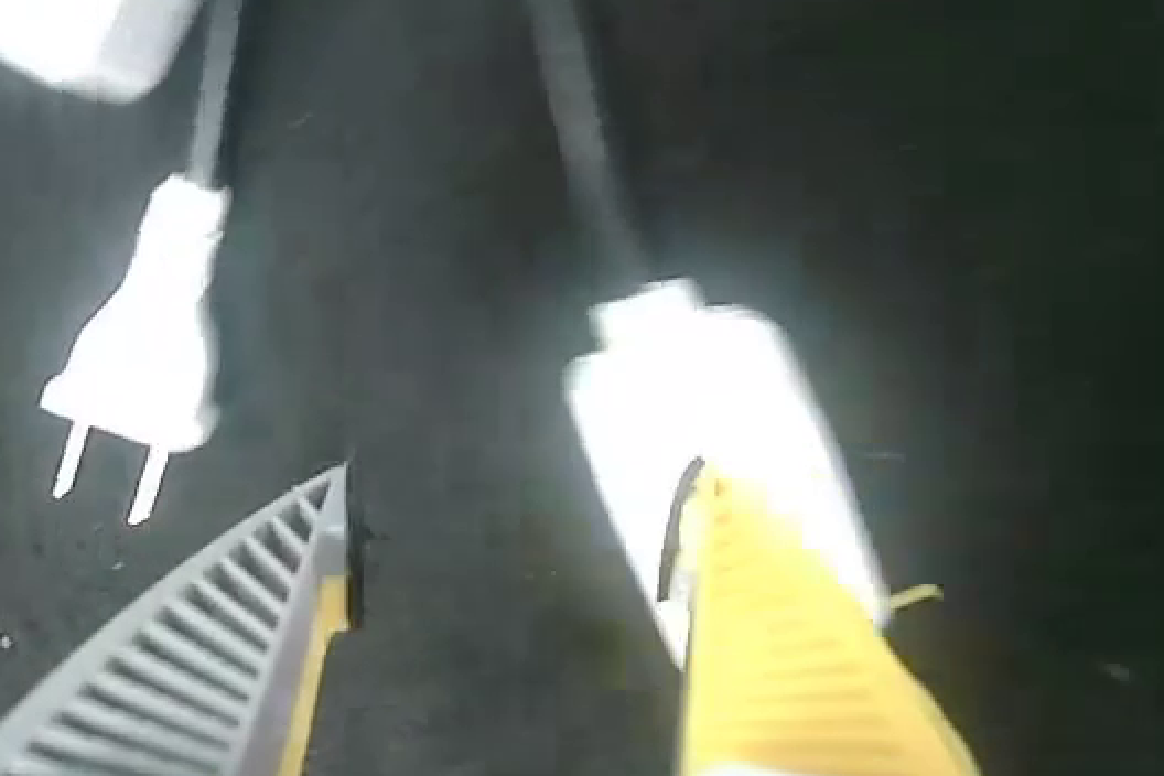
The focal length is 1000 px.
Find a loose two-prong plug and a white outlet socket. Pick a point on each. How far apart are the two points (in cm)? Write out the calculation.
Loose two-prong plug: at (144, 340), depth ≈ 15.9 cm
White outlet socket: at (706, 397), depth ≈ 15.7 cm
Gap in the image plane ≈ 8.9 cm
Depth gap = 15.9 − 15.7 = 0.2 cm
Straight-line distance = √(gap in the image plane² + depth gap²) = √(8.9² + 0.2²) = 8.9 cm
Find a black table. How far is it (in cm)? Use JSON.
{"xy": [1015, 109], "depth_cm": 14.9}
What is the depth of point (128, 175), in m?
0.160
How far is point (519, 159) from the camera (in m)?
0.155
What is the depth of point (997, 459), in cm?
16.0
